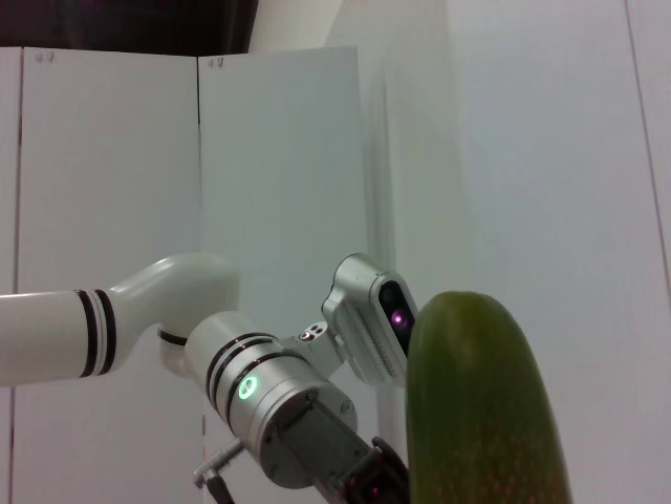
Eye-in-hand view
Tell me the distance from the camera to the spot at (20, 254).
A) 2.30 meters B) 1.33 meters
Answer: B) 1.33 meters
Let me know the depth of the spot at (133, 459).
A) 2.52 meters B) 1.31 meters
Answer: B) 1.31 meters
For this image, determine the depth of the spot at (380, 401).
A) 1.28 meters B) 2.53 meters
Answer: A) 1.28 meters
